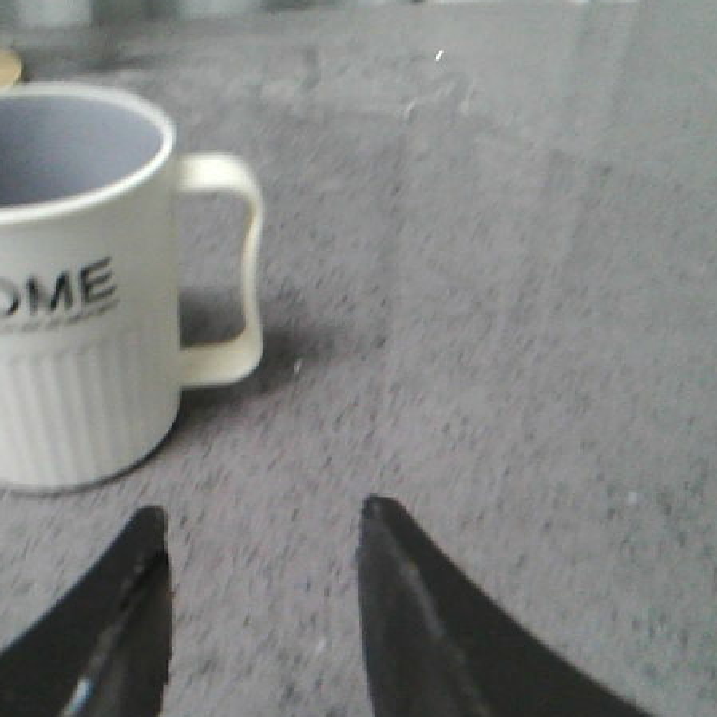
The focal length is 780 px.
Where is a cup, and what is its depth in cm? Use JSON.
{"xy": [85, 281], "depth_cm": 20.0}
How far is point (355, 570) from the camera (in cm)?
22.1
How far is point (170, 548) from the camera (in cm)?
22.5
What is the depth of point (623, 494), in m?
0.245
